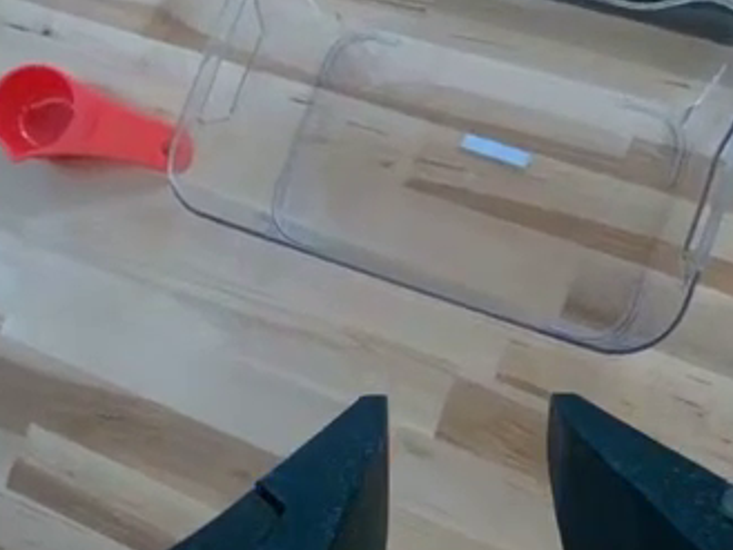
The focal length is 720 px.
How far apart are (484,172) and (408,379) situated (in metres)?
0.132

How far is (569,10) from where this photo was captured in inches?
17.32

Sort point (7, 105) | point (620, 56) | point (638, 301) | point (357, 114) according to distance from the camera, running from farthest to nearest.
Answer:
point (7, 105) → point (357, 114) → point (620, 56) → point (638, 301)

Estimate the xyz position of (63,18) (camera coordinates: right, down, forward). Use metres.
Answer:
(-0.212, -0.180, 0.526)

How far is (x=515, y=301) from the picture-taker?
0.418 metres

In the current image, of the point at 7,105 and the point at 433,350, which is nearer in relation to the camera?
the point at 433,350

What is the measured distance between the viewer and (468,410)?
0.413m

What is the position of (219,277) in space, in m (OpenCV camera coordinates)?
(-0.092, 0.002, 0.464)

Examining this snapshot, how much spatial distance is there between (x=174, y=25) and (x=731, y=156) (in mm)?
367

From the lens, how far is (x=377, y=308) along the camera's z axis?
43.7 cm

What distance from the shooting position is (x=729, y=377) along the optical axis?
0.383 metres

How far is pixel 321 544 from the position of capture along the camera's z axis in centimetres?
6.2

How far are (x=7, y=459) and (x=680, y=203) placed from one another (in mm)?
449

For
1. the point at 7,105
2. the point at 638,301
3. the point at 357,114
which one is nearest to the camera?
the point at 638,301

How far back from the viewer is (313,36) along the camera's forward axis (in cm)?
47.8

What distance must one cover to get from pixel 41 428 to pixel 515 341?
1.014 feet

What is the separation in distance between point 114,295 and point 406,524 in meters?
0.237

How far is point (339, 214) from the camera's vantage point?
45.3 cm

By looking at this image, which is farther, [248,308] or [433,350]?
[248,308]

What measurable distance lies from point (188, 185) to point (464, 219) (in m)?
0.183

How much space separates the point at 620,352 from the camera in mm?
399

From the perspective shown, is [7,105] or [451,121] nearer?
[451,121]

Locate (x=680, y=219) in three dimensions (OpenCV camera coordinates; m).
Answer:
(0.180, -0.032, 0.404)
